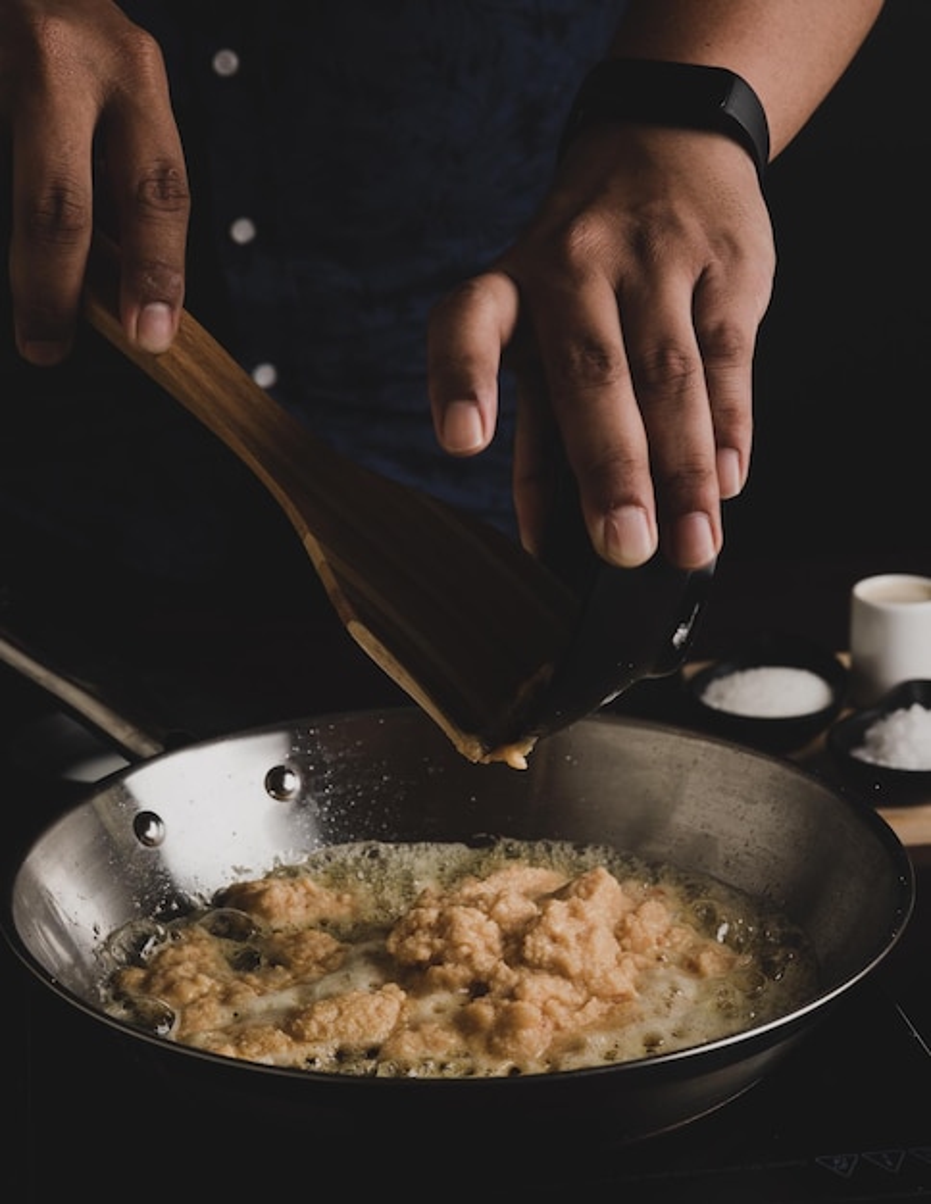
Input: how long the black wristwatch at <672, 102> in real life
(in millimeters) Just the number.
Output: 63
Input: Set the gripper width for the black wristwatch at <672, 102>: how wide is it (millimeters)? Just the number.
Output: 21
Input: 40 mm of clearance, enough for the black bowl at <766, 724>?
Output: No.
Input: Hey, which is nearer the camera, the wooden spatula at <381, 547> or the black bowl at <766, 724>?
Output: wooden spatula
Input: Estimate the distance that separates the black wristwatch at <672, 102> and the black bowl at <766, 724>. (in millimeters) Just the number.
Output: 347
